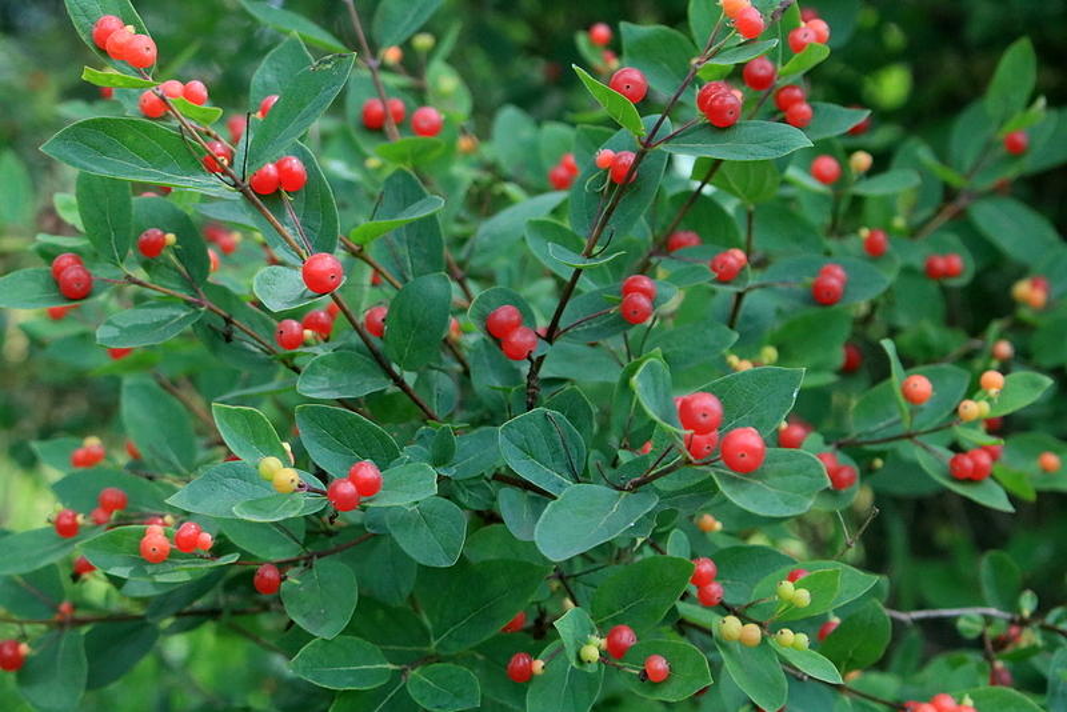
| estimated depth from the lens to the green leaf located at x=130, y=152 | 33.3 centimetres |
